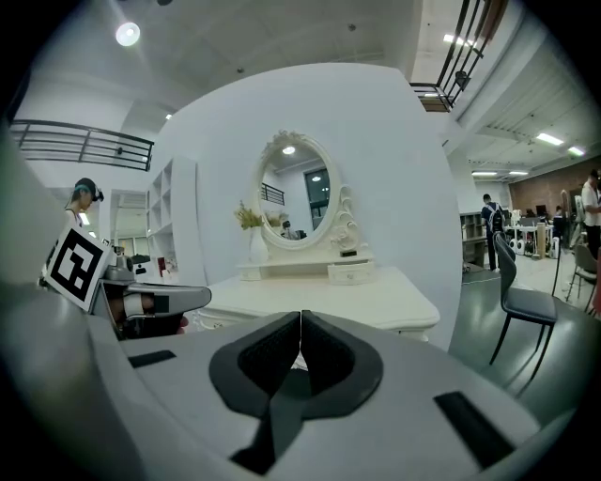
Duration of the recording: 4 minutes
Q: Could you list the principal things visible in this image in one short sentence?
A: The image shows a gripper, a white dressing table with an oval mirror, a vase of flowers, shelves, chairs, a black-and-white marker and several people.
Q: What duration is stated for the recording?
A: 4 minutes
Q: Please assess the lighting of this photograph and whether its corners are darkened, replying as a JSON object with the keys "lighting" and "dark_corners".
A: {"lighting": "bright indoor lighting", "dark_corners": true}
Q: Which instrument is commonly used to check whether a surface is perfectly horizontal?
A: A spirit level
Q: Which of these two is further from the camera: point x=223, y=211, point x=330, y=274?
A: That's point x=223, y=211.
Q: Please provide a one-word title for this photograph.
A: Workspace
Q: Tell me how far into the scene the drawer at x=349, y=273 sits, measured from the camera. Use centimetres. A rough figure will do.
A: About 49 centimetres from the camera.
